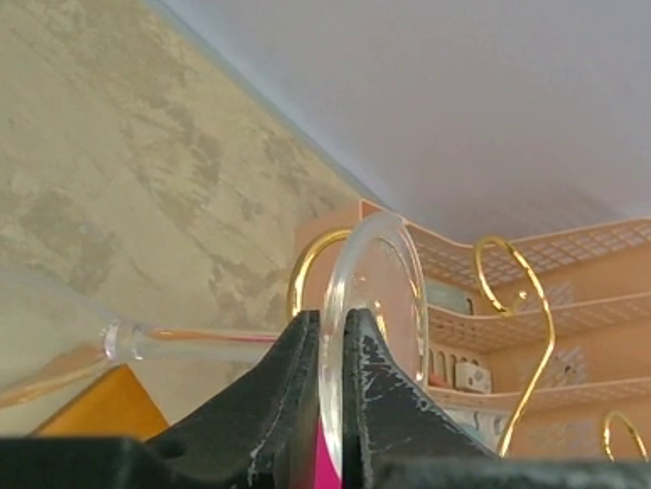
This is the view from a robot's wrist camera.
[INFO] distance camera to the point at <437, 241>: 68.5 centimetres
[INFO] spatial distance the point at <505, 380> to the point at <130, 213>: 49.4 centimetres
[INFO] the point at <130, 213> depth: 53.4 centimetres
[INFO] camera depth of the point at <505, 380>: 79.4 centimetres
[INFO] lens-to-point at <523, 154> distance: 69.6 centimetres
[INFO] estimated 3D distance, the point at <130, 274> to the point at <437, 241>: 31.6 centimetres
[INFO] the point at <75, 58> vs the point at <402, 322> farther: the point at <75, 58>
[INFO] the point at <130, 274> camera range: 52.0 centimetres
